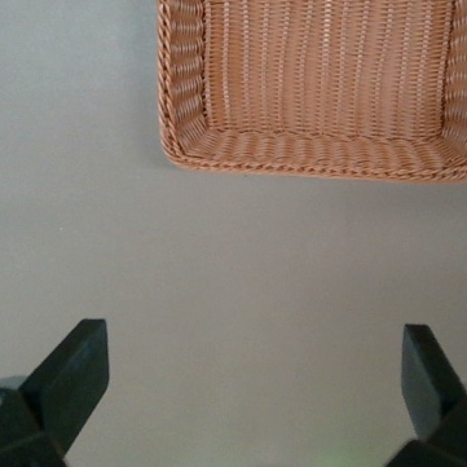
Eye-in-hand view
the brown basket at pixel x=327, y=52 offset above or below gripper aim (wrist camera) (centimetres)	up by 14.9
TCP approach distance the brown basket at pixel x=327, y=52 (centimetres)	40.8
the brown basket at pixel x=327, y=52 horizontal side vs hand	right
